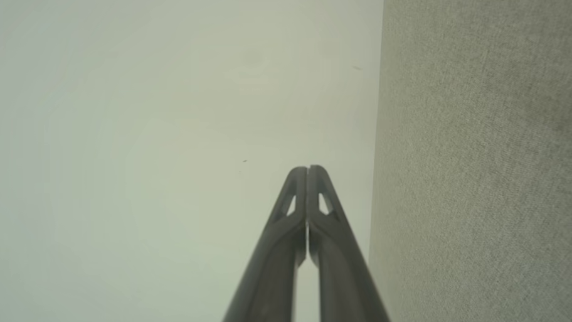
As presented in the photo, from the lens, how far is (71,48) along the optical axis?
326 millimetres

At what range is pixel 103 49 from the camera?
320mm

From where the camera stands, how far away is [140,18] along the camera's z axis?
309 millimetres

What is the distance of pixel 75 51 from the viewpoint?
1.066 ft
